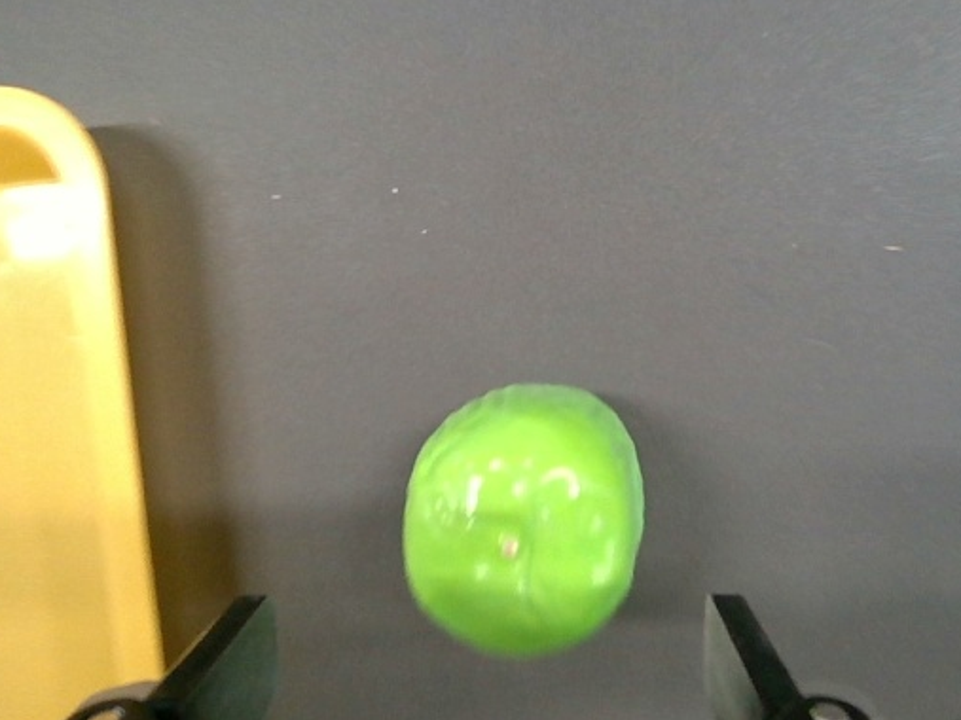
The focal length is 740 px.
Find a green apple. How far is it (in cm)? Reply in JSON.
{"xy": [525, 484], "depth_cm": 17.4}
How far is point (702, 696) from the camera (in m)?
0.247
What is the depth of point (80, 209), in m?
0.230
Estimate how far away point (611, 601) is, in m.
0.179
